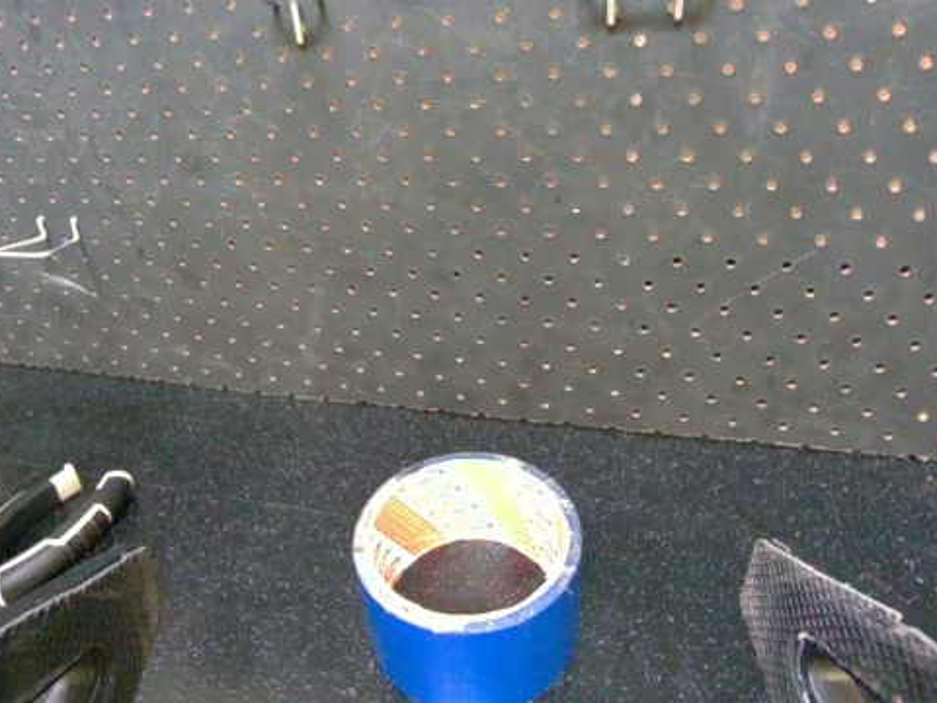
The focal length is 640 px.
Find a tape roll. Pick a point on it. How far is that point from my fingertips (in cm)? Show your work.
Where the fingertips would meet: at (453, 554), depth ≈ 9.9 cm
Tape roll: at (469, 645), depth ≈ 21.5 cm
Forward = object depth - fingertip depth = 21.5 - 9.9 = 11.6 cm
Right of the fingertips ≈ 0.6 cm
Down from the fingertips ≈ 6.6 cm
Total distance = √(forward² + right² + down²) = √(11.6² + 0.6² + 6.6²) = 13.4 cm
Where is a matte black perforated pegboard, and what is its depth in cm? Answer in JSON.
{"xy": [709, 225], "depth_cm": 31.6}
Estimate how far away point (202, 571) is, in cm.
30.4
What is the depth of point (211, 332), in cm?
42.6
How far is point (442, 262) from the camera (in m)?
0.36
